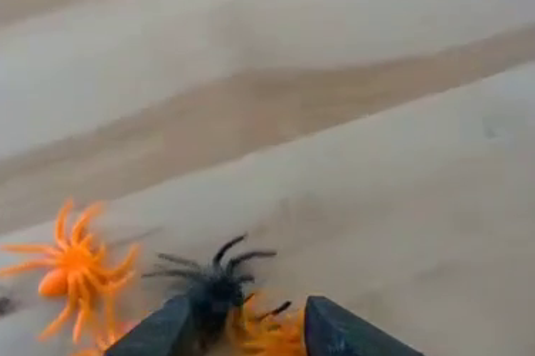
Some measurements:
Operator: In a straight line, how far is the orange spider at (77, 279) from the fingertips?
Robot: I'd put it at 1.7 inches.
Operator: How far in front of the end effector tip, along its axis, is the black spider at (214, 281)?
Robot: 0.3 inches or so.
Operator: For alignment with the black spider at (214, 281), how should the TCP move sideways and vertically in the tool frame?
Robot: Roughly 0.4 inches to the left and 0.3 inches up.
